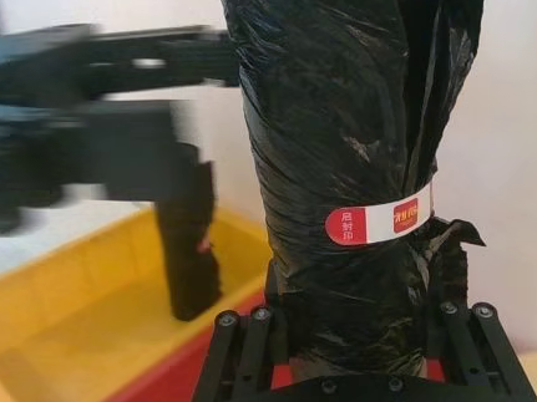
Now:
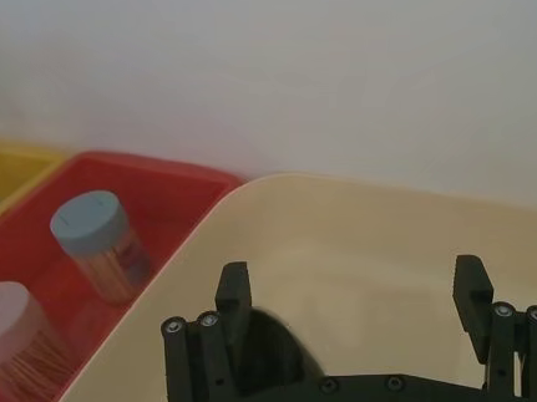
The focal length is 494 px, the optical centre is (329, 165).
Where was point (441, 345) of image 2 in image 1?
out of view
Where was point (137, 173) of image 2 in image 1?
hidden
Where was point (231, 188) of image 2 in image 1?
hidden
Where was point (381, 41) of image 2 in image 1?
out of view
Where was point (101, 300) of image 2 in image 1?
out of view
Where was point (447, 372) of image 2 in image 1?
out of view
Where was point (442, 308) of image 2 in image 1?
out of view
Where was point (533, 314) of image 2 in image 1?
on the gripper
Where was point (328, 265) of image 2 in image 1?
out of view
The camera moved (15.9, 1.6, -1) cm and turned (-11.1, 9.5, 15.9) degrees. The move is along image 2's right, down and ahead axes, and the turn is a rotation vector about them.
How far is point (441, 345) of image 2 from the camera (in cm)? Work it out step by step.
Same point in image 1: out of view, so can't triangulate
Depth by eye ≈ 33.4 cm
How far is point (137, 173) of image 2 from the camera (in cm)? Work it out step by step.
Same point in image 1: hidden, so can't triangulate
Depth by eye ≈ 43.0 cm
